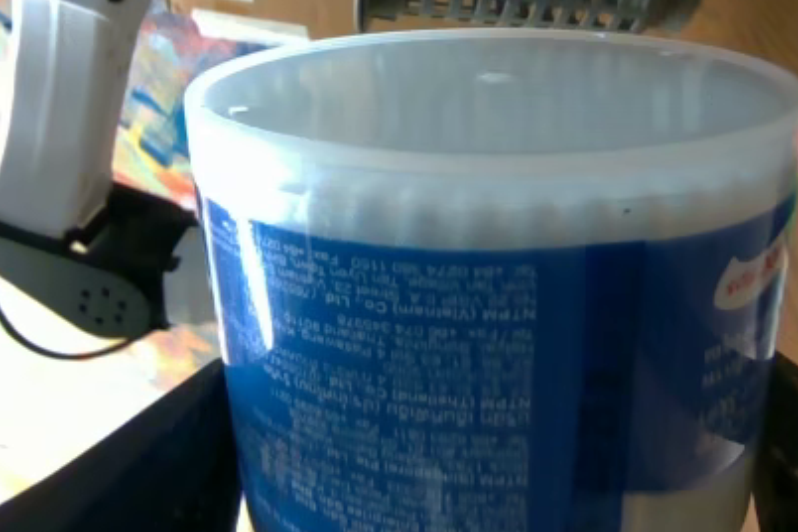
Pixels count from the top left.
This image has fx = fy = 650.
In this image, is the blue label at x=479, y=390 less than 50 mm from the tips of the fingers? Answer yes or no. Yes
